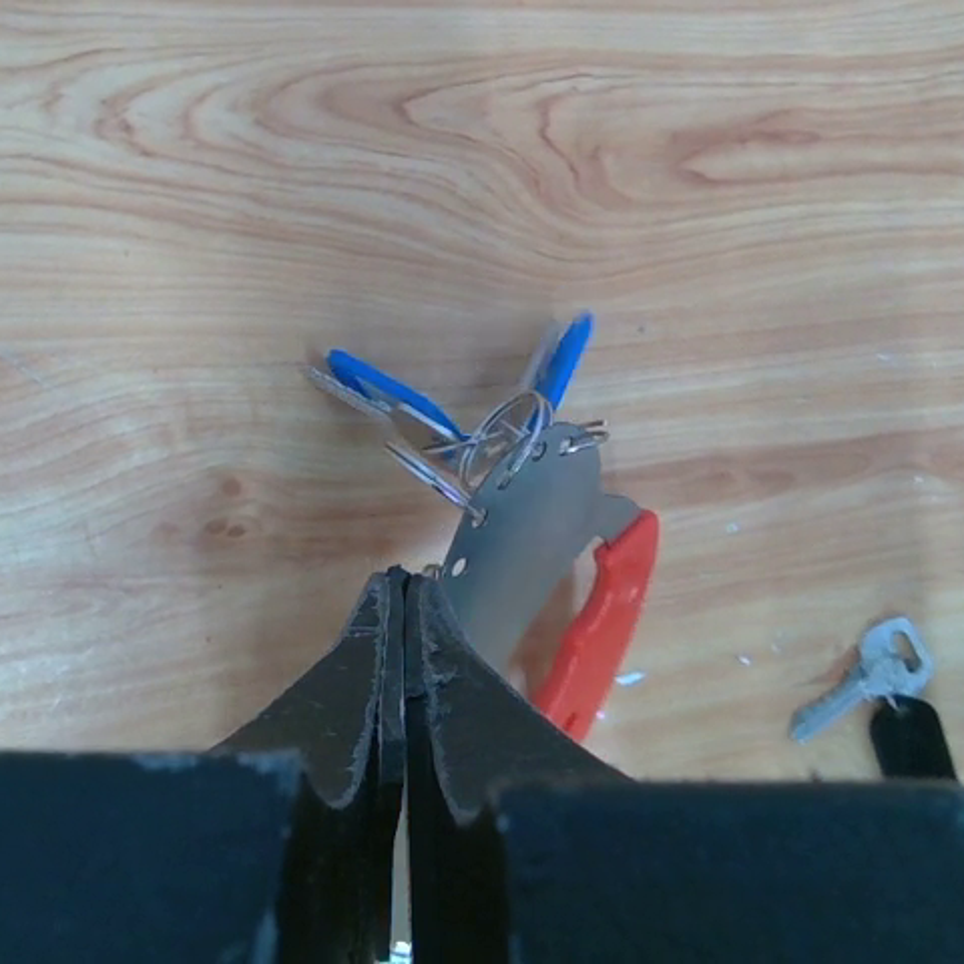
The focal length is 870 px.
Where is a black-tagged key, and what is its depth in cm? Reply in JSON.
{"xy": [906, 732], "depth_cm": 26.6}
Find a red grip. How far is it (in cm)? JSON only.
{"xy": [575, 687], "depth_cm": 23.1}
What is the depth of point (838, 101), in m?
0.260
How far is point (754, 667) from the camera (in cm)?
26.0
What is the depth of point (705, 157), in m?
0.250
